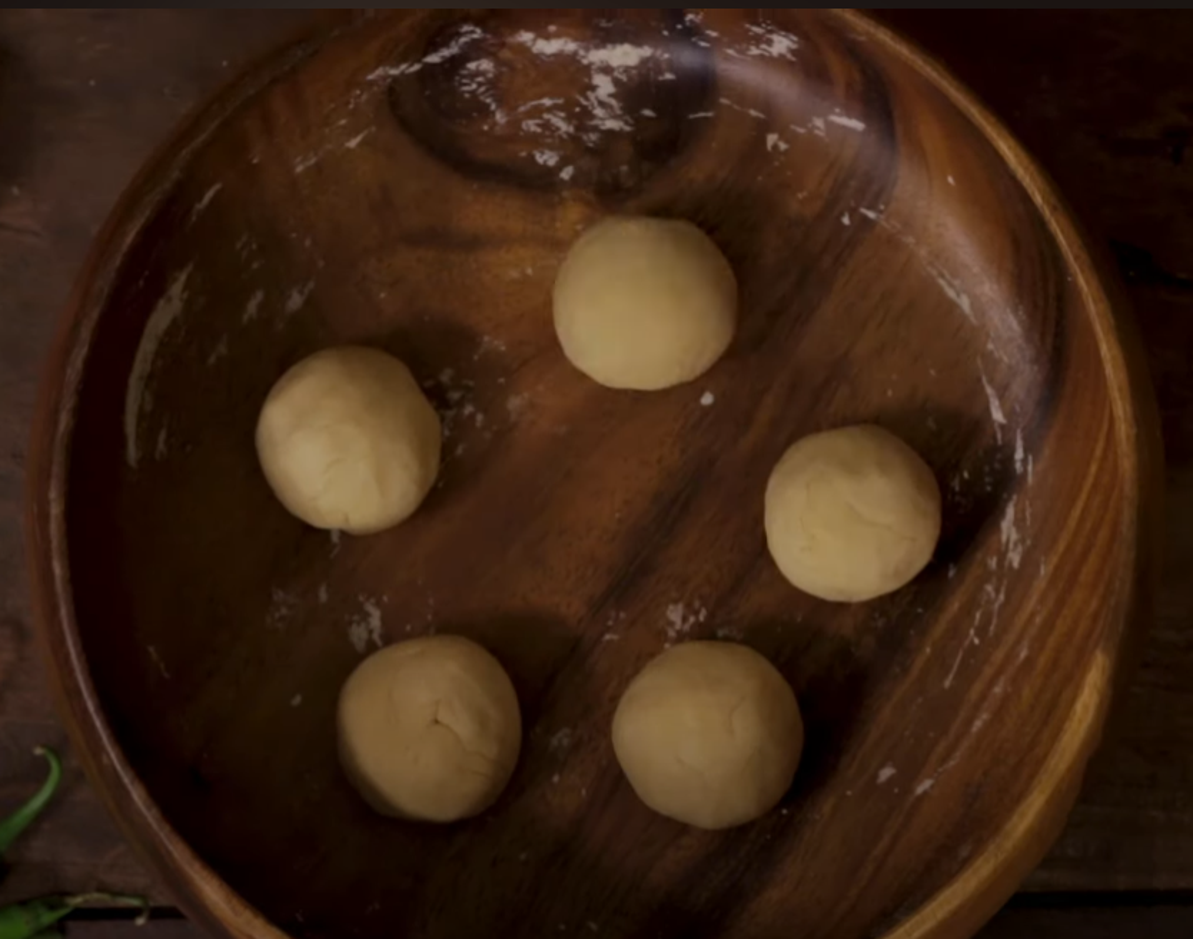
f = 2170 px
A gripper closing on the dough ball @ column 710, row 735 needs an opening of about 2 inches.
